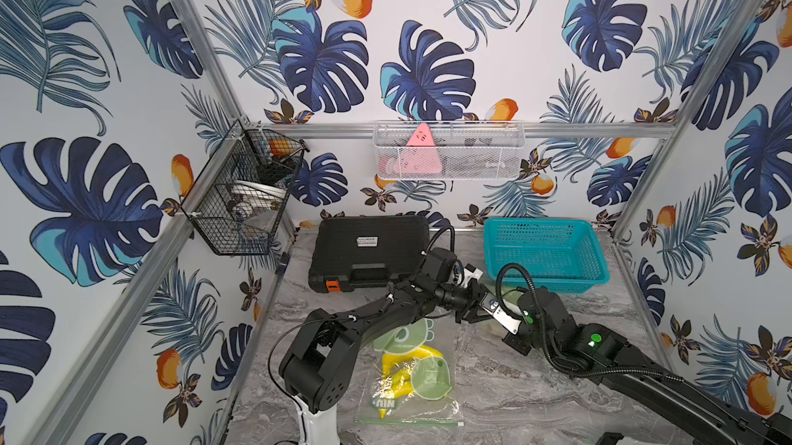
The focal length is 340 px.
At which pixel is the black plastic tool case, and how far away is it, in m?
(358, 252), 1.088 m
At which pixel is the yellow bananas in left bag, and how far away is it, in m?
(397, 380), 0.873 m
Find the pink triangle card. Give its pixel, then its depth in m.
(420, 155), 0.929 m
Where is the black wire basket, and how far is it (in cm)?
(238, 203), 85.2 cm
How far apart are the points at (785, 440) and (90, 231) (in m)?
1.009
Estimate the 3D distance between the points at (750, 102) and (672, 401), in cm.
70.6
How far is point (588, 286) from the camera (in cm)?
104.3
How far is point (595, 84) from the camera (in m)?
0.871
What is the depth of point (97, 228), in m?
0.553
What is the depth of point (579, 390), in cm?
88.1
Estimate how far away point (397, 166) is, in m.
0.911
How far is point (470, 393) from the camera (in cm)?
87.6
